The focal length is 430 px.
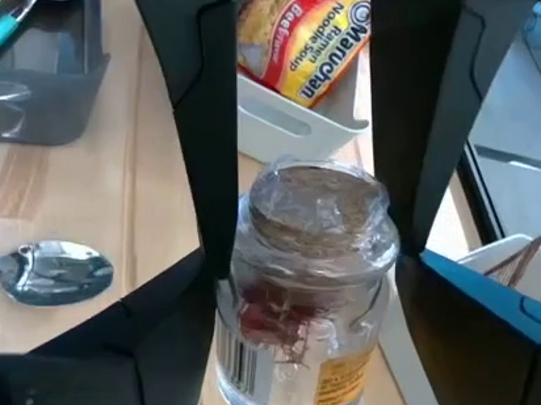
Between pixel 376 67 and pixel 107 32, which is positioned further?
pixel 107 32

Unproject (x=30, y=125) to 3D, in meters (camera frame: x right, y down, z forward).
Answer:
(-0.149, -0.048, 0.265)

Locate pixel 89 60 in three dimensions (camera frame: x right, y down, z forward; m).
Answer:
(-0.138, -0.109, 0.327)

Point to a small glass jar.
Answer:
(306,309)

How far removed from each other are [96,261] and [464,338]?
0.225 meters

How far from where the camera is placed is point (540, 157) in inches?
91.09

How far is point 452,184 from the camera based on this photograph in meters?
0.466

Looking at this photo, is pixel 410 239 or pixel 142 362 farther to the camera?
pixel 410 239

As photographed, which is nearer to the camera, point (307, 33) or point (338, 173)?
point (338, 173)

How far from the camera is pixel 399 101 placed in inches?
3.85

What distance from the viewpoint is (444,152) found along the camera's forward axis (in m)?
0.088

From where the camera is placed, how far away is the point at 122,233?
0.942 ft

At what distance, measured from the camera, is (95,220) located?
11.14 inches

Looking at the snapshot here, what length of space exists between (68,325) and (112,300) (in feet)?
0.090

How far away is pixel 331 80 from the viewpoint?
37.6 centimetres

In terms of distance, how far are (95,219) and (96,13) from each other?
15.9 cm

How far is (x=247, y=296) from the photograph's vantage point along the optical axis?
8.9cm

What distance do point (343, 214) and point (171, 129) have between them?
0.280m
